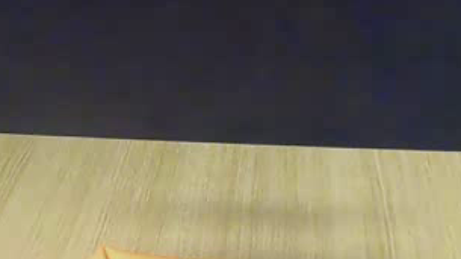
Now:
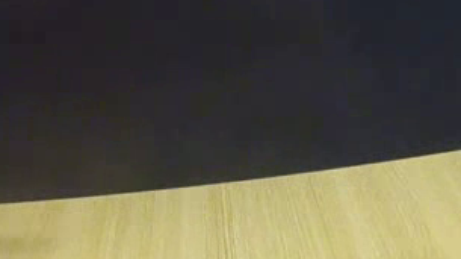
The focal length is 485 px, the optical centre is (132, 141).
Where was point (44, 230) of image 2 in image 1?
[160, 180]
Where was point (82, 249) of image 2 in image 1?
[208, 209]
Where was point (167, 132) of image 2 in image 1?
[342, 83]
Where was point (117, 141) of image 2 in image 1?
[278, 84]
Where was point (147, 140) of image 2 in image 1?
[315, 88]
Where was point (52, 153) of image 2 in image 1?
[189, 87]
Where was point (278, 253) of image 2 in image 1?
[443, 246]
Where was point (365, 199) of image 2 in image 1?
out of view
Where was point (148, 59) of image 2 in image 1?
out of view
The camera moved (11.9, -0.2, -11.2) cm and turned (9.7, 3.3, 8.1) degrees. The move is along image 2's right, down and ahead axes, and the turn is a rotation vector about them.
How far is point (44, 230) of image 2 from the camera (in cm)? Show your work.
Match in image 1: (160, 180)
Lens distortion: too large to triangulate
Estimated depth: about 57.5 cm
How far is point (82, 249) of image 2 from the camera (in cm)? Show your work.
Match in image 1: (208, 209)
Lens distortion: too large to triangulate
Estimated depth: about 53.3 cm
